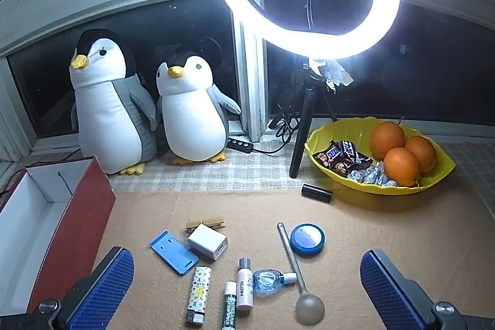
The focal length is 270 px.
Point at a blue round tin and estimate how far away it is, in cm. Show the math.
Pixel: (307, 238)
Edge pixels: (289, 240), (325, 240)
Size in pixels = 325 − 289 = 36 px
Real size ≈ 5.1 cm
Distance = focal length × real size ÷ size in pixels = 270 × 5.1 ÷ 36 = 38.2 cm
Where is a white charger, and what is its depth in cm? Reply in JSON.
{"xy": [207, 242], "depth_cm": 35.9}
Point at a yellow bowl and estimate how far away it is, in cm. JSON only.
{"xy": [384, 188], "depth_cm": 37.0}
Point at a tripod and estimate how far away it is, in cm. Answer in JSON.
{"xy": [306, 120], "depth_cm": 44.4}
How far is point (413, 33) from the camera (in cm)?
43.5
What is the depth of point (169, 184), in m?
0.49
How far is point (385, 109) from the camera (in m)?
0.57
